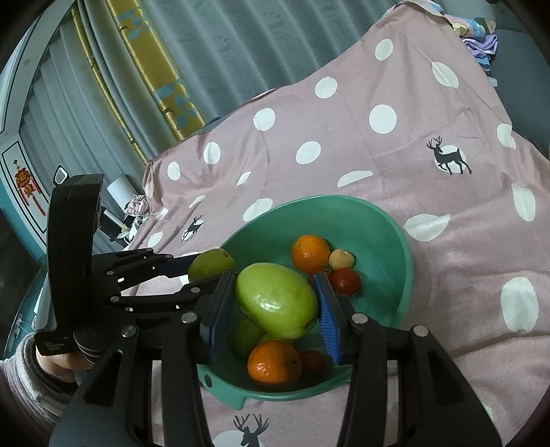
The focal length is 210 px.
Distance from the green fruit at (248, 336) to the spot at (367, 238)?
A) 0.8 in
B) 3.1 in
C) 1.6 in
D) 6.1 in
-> D
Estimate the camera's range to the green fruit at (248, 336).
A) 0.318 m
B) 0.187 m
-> B
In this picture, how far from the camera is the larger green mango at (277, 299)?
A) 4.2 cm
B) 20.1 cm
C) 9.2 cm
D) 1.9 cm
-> C
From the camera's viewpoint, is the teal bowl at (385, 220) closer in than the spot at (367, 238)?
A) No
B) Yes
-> B
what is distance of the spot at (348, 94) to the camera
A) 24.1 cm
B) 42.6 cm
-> B
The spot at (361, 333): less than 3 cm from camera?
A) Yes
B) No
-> B
